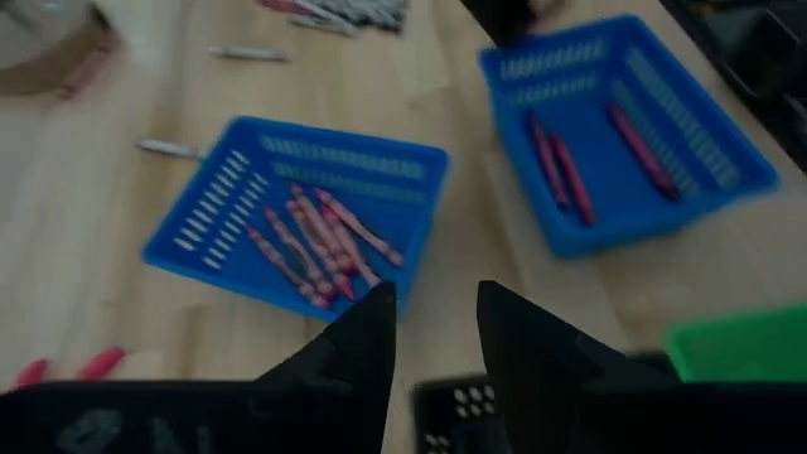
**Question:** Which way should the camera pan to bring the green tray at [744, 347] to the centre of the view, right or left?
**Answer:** Right.

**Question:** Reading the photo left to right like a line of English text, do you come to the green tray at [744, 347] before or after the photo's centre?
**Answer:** After.

